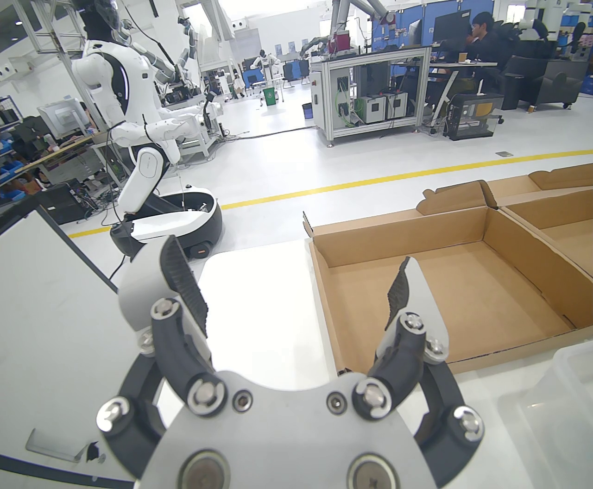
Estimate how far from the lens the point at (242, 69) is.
It's roughly 5.41 m from the lens.
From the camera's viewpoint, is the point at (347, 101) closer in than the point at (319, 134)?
Yes
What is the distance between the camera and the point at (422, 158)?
Depth: 2.18 m.
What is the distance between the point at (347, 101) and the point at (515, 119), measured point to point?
My estimate is 2.21 m.
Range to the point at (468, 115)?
Depth: 2.33 m.
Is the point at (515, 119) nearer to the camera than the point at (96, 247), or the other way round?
Going with the point at (96, 247).
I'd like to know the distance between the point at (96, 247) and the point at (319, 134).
It's about 3.06 m.
